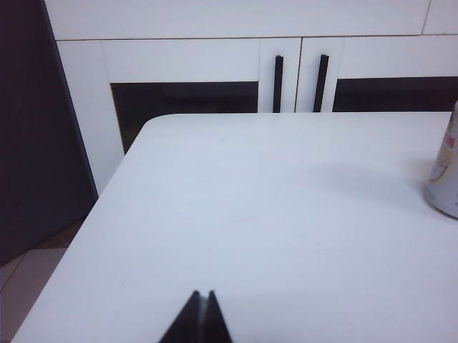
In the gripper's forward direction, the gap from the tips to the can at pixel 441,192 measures 20 cm.
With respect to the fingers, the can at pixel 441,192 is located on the right.
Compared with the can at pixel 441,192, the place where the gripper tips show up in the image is lower.
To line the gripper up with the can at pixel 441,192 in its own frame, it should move 20 cm to the right and 9 cm down.
